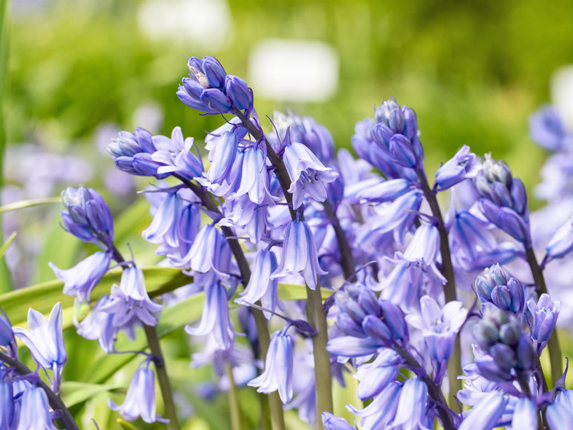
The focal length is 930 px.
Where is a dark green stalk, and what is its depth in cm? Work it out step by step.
Location: (311, 295)
Opposite edges: (240, 111), (331, 410)
Span in pixels = sqrt((331 - 240)^2 + (410 - 111)^2) = 313 px
True span ≈ 8.2 cm
Depth = focal length * true span / span in pixels = 930 * 8.2 / 313 = 24.4 cm
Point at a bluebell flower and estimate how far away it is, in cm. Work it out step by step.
Location: (46, 341)
Opposite edges: (33, 308), (58, 390)
Span in pixels = sqrt((58 - 33)^2 + (390 - 308)^2) = 86 px
True span ≈ 2.2 cm
Depth = focal length * true span / span in pixels = 930 * 2.2 / 86 = 23.8 cm
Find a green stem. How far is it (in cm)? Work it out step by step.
Location: (447, 287)
Opposite edges: (421, 169), (453, 409)
Span in pixels = sqrt((453 - 421)^2 + (409 - 169)^2) = 242 px
True span ≈ 6.7 cm
Depth = focal length * true span / span in pixels = 930 * 6.7 / 242 = 25.7 cm
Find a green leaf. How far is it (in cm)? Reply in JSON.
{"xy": [55, 295], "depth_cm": 29.0}
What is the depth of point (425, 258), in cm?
24.5
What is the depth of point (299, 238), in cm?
23.3
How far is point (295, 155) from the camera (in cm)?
23.0
